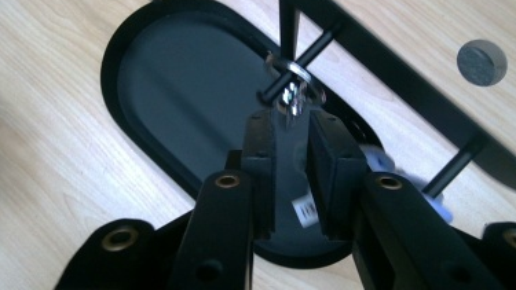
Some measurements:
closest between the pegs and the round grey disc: the pegs
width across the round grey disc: 2.0 in
